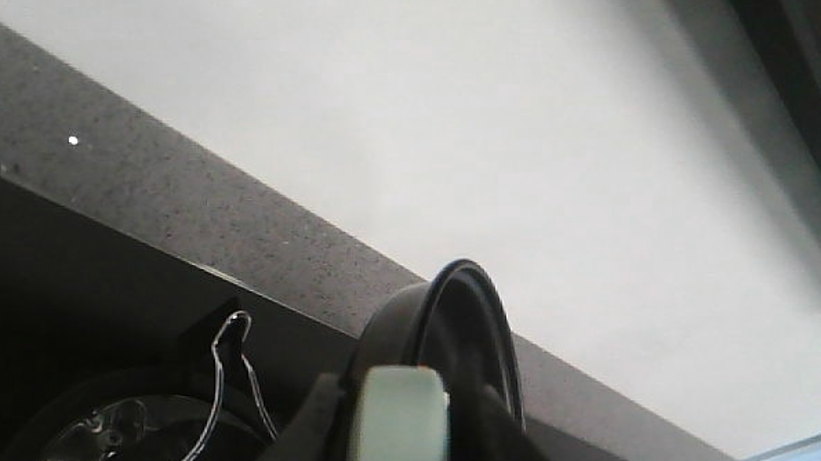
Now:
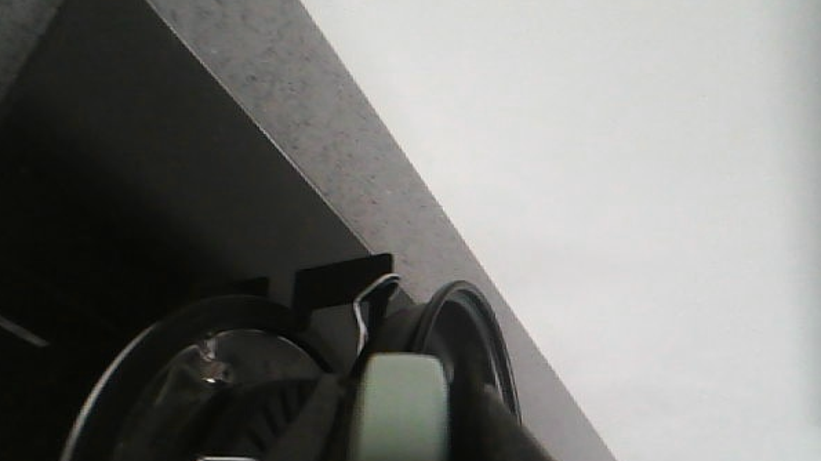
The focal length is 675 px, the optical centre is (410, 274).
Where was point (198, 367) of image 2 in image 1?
[87, 440]
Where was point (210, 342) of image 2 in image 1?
[97, 417]
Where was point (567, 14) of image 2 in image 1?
[355, 49]
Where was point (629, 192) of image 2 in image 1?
[500, 172]
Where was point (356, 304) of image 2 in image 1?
[214, 347]
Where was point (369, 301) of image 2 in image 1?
[227, 341]
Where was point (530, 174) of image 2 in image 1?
[409, 185]
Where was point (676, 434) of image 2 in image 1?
[689, 372]
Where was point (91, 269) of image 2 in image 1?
out of view
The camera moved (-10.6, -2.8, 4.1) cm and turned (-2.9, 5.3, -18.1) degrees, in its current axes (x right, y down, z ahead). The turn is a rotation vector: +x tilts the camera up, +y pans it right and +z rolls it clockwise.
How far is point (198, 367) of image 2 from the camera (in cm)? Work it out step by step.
Same point in image 1: (87, 440)
Lens distortion: small
Corrected for the turn = (87, 440) rotated by (2.9, -5.3, 18.1) degrees = (-23, 290)
Shift in x = -23 - 198 = -221 px
Pixels from centre = -23 - 410 = -433 px
Depth = (focal length · move right - pixels from centre · move ahead) / shift = (675 · (-10.6) - (-433) · 4.1) / (-221) = (-7155 - (-1775.3)) / (-221) = -5379.7 / (-221) = 24.3 cm
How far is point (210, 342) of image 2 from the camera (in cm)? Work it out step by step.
Same point in image 1: (97, 417)
Lens distortion: small
Corrected for the turn = (97, 417) rotated by (2.9, -5.3, 18.1) degrees = (-5, 270)
Shift in x = -5 - 210 = -215 px
Pixels from centre = -5 - 410 = -415 px
Depth = (focal length · move right - pixels from centre · move ahead) / shift = (675 · (-10.6) - (-415) · 4.1) / (-215) = (-7155 - (-1701.5)) / (-215) = -5453.5 / (-215) = 25.4 cm
